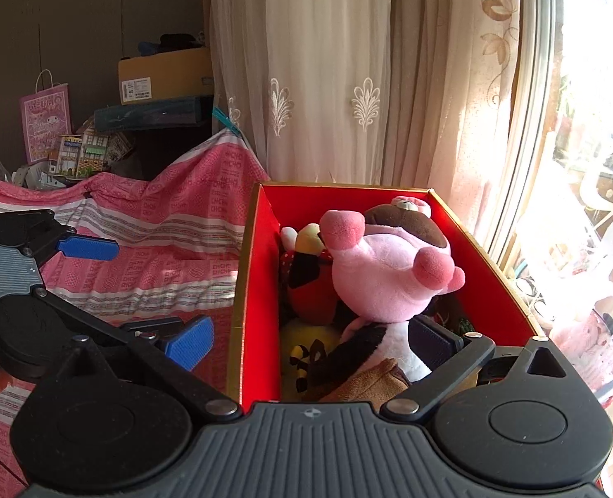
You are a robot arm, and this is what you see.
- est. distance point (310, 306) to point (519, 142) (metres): 0.677
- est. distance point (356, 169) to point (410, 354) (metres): 0.453
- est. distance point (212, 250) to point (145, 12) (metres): 0.899
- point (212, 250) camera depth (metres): 0.671
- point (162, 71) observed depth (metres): 0.581
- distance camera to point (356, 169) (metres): 0.600
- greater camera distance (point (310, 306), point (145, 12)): point (145, 12)
